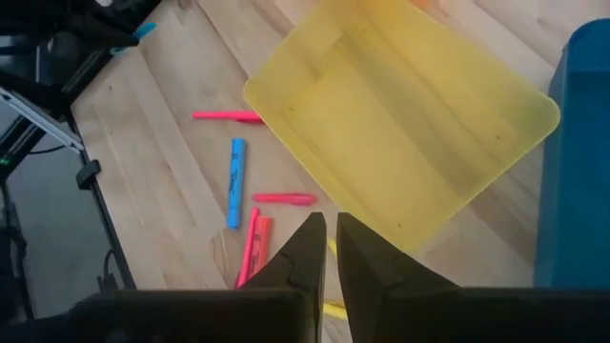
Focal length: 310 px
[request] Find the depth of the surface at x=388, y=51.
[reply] I'd estimate 364 mm.
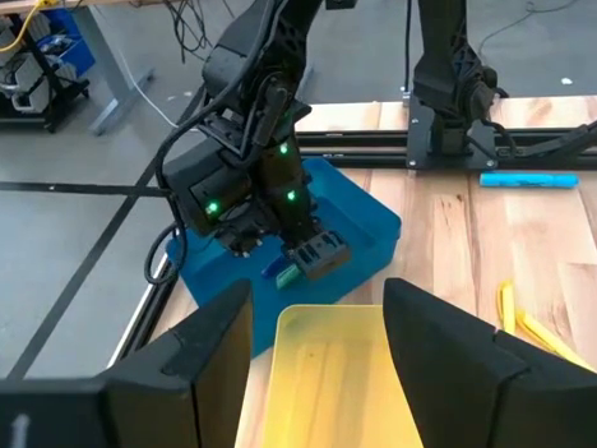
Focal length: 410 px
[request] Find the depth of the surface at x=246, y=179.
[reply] I'd estimate 370 mm.
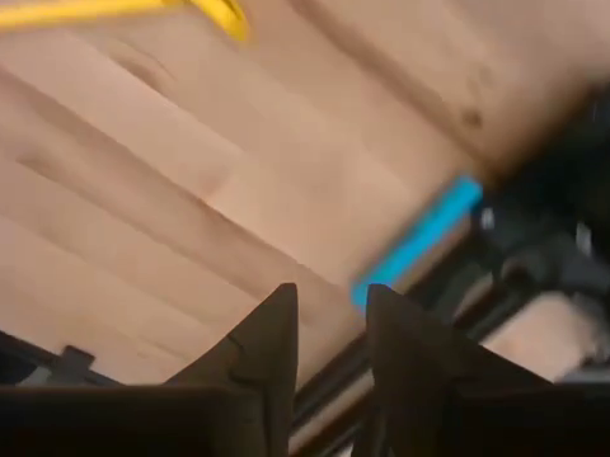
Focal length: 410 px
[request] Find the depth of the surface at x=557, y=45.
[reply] I'd estimate 245 mm.
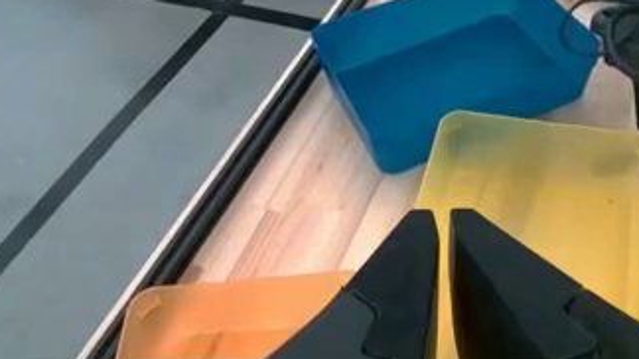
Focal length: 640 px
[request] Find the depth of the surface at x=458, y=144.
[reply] I'd estimate 596 mm.
